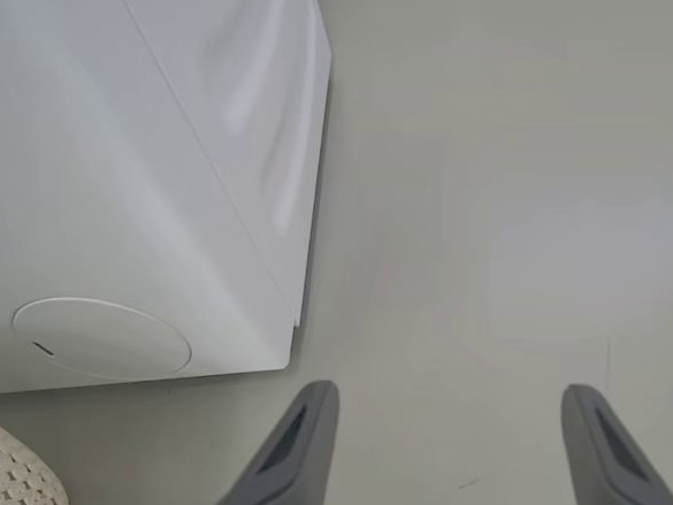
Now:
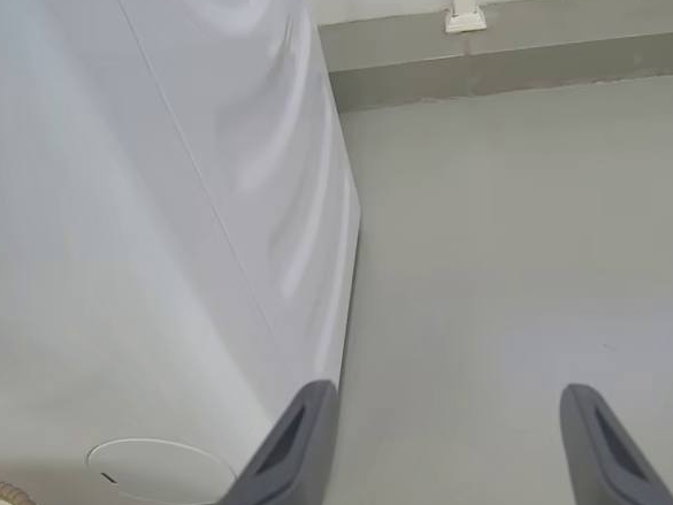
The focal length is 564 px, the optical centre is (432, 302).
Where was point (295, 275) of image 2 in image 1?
[243, 106]
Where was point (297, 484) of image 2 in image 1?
on the gripper
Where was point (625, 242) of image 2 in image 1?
[635, 85]
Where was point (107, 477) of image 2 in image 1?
[43, 349]
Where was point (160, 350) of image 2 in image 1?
[62, 178]
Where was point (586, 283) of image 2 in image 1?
[589, 131]
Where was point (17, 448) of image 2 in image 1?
out of view
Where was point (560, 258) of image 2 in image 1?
[561, 104]
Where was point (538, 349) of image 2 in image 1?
[534, 204]
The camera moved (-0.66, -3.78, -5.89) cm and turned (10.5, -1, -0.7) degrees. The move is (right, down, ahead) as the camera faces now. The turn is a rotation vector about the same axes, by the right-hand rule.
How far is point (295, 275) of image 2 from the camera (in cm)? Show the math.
Same point in image 1: (243, 106)
Lens distortion: small
Corrected for the turn = (243, 106) rotated by (-10.5, 1, 0.7) degrees = (264, 215)
Disparity in y = 215 − 275 = -60 px
Pixels from centre = 215 − 302 = -87 px
Depth = (focal length × move down − pixels from centre × move ahead) ÷ disparity = (564 × (-3.78) − (-87) × (-5.89)) ÷ (-60) = (-2131.92 − 512.43) ÷ (-60) = -2644.35 ÷ (-60) = 44.1 cm
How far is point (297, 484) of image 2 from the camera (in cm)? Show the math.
Same point in image 1: it moves with the camera, so can't triangulate
Depth ≈ 8.1 cm
